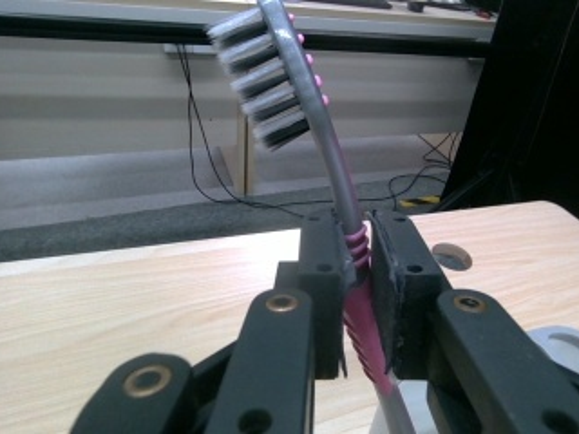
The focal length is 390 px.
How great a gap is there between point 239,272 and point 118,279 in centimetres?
11.9

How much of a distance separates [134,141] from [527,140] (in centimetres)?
133.7

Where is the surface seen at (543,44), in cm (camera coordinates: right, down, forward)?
(77.8, -52.9, 114.2)

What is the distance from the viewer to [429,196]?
1.837 m

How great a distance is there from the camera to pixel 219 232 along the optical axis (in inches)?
59.29

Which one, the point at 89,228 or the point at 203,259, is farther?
the point at 89,228

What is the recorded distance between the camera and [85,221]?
149.9 centimetres

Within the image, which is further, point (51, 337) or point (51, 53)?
point (51, 53)

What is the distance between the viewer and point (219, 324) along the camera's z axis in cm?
36.7

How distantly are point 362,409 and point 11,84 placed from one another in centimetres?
132.5

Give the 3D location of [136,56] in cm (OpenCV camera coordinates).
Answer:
(-45.6, -48.0, 120.7)

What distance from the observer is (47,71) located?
3.852 ft

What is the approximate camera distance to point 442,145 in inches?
78.90

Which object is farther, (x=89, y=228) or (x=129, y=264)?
(x=89, y=228)

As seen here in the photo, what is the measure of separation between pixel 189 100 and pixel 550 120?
1.182 m

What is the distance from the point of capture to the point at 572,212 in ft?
3.885

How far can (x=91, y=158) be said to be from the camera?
1.596 meters
